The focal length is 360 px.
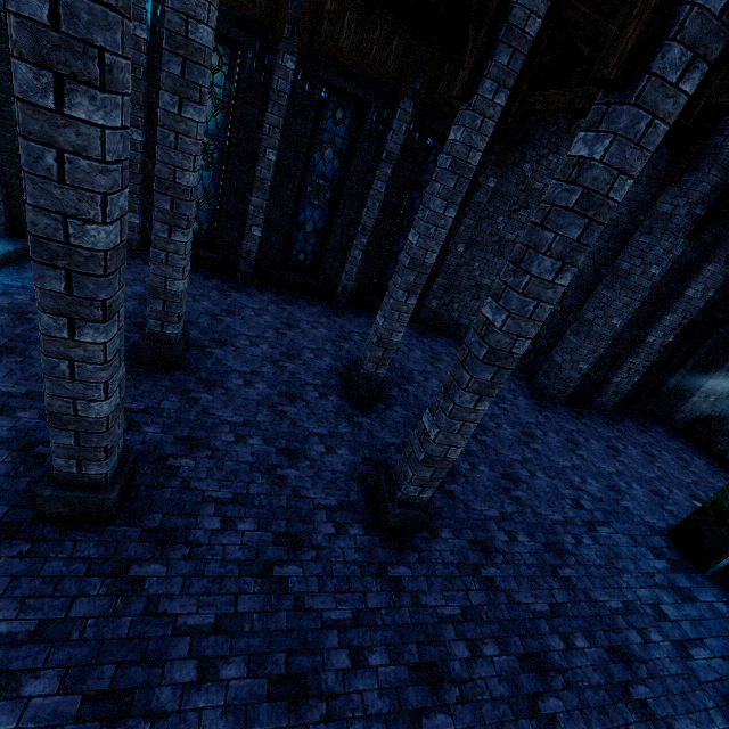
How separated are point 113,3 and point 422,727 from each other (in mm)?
6168

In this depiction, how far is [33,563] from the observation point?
3613 millimetres

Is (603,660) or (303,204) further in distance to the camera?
(303,204)

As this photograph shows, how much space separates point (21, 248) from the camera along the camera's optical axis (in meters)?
7.24

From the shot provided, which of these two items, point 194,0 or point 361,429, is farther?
point 361,429

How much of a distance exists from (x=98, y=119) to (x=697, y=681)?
904 cm

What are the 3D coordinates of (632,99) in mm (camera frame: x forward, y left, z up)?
(2838, -2089, 2062)

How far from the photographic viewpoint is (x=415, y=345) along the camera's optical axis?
37.2 ft

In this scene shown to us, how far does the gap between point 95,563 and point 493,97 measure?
768 centimetres

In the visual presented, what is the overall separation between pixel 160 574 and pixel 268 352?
196 inches

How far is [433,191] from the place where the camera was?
5.94 metres

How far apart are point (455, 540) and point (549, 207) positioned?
187 inches

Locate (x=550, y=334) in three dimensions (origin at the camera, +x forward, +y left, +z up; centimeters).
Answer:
(1180, -603, 98)

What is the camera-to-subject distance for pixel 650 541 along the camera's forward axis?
7293 millimetres

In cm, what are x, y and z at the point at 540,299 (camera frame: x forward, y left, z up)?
(365, -176, 66)

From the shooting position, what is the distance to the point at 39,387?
210 inches

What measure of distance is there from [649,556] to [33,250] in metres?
9.91

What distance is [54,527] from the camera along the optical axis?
3926 millimetres

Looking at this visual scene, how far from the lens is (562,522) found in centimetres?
682

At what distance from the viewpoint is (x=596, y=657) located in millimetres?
4812

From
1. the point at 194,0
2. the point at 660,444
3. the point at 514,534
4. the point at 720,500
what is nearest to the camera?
the point at 194,0

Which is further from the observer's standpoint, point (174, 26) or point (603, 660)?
point (603, 660)

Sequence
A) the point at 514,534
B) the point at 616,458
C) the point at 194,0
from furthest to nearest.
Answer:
the point at 616,458 → the point at 514,534 → the point at 194,0
